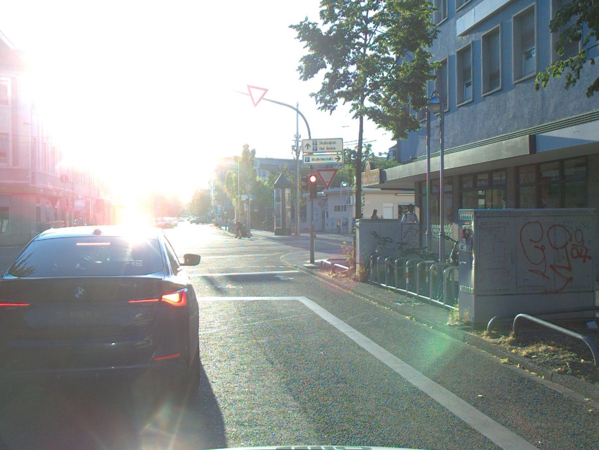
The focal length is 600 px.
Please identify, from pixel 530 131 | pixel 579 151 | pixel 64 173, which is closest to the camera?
pixel 579 151

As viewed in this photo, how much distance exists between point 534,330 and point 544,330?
157 mm

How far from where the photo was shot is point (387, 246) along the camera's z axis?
1514cm

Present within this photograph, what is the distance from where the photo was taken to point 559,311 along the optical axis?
8444 millimetres

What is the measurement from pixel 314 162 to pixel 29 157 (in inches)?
1032

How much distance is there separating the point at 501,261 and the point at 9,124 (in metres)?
38.5

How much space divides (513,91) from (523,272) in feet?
31.0

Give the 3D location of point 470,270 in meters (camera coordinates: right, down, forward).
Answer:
(2.56, 0.65, 9.11)

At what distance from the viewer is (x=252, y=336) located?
8111 mm

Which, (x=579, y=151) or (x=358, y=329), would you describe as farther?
(x=579, y=151)

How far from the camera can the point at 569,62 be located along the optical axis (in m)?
7.00

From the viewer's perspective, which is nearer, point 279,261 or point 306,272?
point 306,272

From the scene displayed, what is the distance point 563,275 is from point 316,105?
346 inches

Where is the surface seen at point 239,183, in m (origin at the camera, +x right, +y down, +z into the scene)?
(-5.93, -3.87, 59.96)

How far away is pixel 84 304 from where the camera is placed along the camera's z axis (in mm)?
4544

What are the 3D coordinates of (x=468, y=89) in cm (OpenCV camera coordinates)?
(564, -429, 2020)

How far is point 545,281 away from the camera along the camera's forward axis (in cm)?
907

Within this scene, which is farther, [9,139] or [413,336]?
[9,139]

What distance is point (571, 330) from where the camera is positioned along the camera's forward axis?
818cm

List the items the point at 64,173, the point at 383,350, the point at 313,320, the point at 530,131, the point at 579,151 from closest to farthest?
the point at 383,350 < the point at 313,320 < the point at 579,151 < the point at 530,131 < the point at 64,173

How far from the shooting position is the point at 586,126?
38.1 ft

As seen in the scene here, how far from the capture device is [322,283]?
15.3 metres

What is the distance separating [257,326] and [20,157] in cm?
3633
